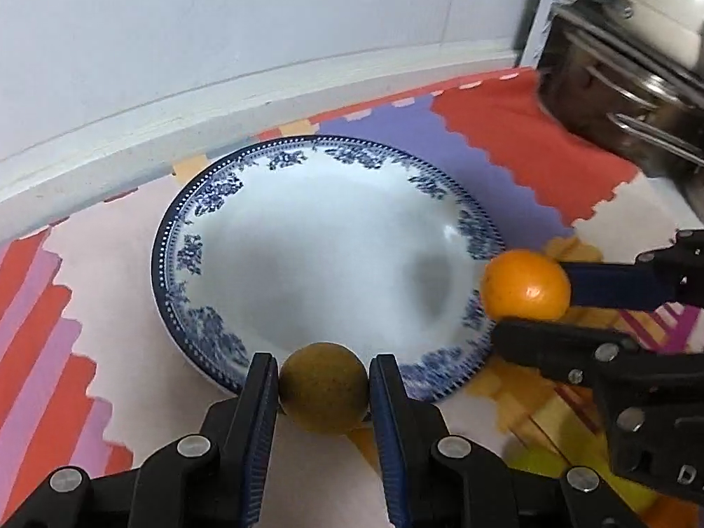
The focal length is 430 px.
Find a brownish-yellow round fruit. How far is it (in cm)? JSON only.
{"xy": [321, 390], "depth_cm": 11.5}
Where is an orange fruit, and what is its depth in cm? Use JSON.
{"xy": [524, 283], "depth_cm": 13.8}
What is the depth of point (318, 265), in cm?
26.1
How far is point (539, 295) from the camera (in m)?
0.136
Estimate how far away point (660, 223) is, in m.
0.329
